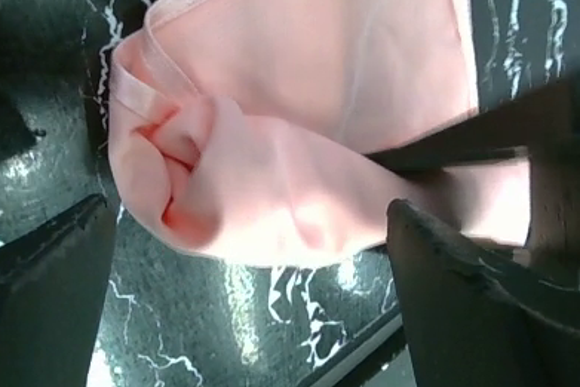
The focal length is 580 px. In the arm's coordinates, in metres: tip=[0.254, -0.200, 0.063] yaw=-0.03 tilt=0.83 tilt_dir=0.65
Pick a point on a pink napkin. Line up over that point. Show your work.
Pink napkin: at (316, 49)
Spot straight below the gripper: (201, 179)
Error right in the image ≈ 0.074 m
Error up in the image ≈ 0.022 m
Image right, in the arm's axes = (cos(yaw), sin(yaw)) = (cos(-0.03), sin(-0.03)) = (1.000, -0.030)
Image up, in the arm's axes = (-sin(yaw), cos(yaw)) = (0.030, 1.000)
Move = error right × image right + error up × image up = 0.074 × (1.000, -0.030) + 0.022 × (0.030, 1.000) = (0.075, 0.020) m
Goal = tip + move = (0.254, -0.200) + (0.075, 0.020) = (0.329, -0.180) m
Distance to move = √(0.075² + 0.020²) = 0.078 m
Lined up to begin with (within 0.02 m)? 0.078 ≥ 0.02, so no
